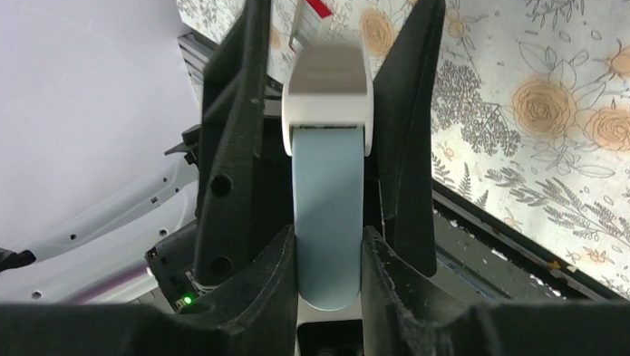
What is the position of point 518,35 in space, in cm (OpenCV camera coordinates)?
(12.3, -8.6, 22.9)

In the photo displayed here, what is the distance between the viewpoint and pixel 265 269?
0.309ft

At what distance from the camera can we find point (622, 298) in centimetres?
25.9

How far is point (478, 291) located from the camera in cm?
37.8

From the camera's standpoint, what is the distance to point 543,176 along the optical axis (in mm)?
262

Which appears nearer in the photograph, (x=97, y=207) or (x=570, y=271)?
(x=570, y=271)

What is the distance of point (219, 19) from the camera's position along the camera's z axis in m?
0.559

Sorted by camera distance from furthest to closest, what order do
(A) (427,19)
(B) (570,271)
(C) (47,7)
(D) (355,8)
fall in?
(C) (47,7) → (D) (355,8) → (B) (570,271) → (A) (427,19)

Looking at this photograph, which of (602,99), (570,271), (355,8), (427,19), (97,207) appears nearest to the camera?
(427,19)

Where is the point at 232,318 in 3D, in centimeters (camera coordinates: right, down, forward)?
(-1.3, 2.2, 6.3)

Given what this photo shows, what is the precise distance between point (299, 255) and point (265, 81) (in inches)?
2.45

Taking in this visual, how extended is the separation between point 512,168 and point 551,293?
113 mm

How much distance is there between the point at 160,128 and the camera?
827 mm

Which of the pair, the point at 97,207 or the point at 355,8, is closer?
the point at 355,8

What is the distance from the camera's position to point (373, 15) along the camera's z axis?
12.54 inches

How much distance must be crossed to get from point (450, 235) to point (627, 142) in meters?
0.189

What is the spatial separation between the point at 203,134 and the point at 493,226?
0.259m

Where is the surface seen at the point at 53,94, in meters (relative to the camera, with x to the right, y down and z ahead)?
(-0.437, -0.139, 0.669)

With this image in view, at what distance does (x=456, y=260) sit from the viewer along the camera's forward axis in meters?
0.388

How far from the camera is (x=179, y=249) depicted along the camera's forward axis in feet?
0.789

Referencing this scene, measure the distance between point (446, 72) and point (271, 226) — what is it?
0.189 metres
